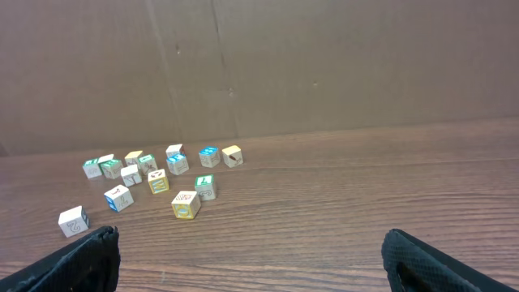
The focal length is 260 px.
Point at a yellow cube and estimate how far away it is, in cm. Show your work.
Position in the image: (157, 178)
Edge pixels: (155, 171), (161, 191)
Size in pixels = sqrt((161 - 155)^2 + (191 - 171)^2) = 21 px
Physical size ≈ 3.9 cm
Depth = focal length * physical size / size in pixels = 260 * 3.9 / 21 = 48.3 cm
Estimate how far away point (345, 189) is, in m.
0.41
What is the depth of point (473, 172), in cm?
40.1
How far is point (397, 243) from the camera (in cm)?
8.6
